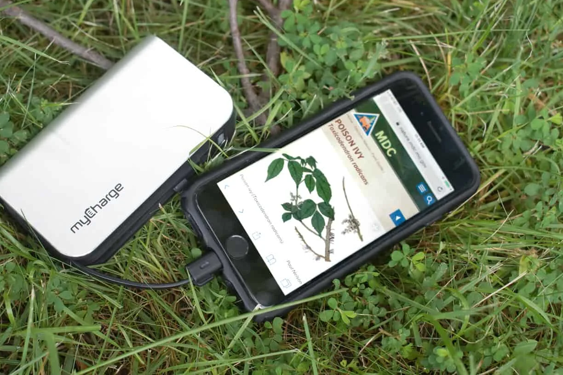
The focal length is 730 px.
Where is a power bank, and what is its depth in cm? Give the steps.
Location: (116, 154)
Endpoints: (29, 229), (207, 76)
Apparent size = √((207 − 29)² + (229 − 76)²) = 235 px
Physical size ≈ 11.6 cm
Depth = focal length × physical size ÷ apparent size = 730 × 11.6 ÷ 235 = 36.0 cm
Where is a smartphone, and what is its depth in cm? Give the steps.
Location: (331, 193)
Endpoints: (218, 252), (452, 128)
Apparent size = √((452 − 218)² + (252 − 128)²) = 265 px
Physical size ≈ 13.8 cm
Depth = focal length × physical size ÷ apparent size = 730 × 13.8 ÷ 265 = 38.0 cm
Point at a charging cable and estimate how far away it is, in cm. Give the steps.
Location: (193, 270)
Endpoints: (75, 267), (221, 267)
Apparent size = 221 − 75 = 146 px
Physical size ≈ 7.4 cm
Depth = focal length × physical size ÷ apparent size = 730 × 7.4 ÷ 146 = 37.0 cm
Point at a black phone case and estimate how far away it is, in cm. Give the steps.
Location: (289, 138)
Endpoints: (215, 252), (454, 130)
Apparent size = √((454 − 215)² + (252 − 130)²) = 268 px
Physical size ≈ 13.9 cm
Depth = focal length × physical size ÷ apparent size = 730 × 13.9 ÷ 268 = 37.9 cm
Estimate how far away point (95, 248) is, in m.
0.352
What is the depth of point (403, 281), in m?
0.385
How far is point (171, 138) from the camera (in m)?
0.363
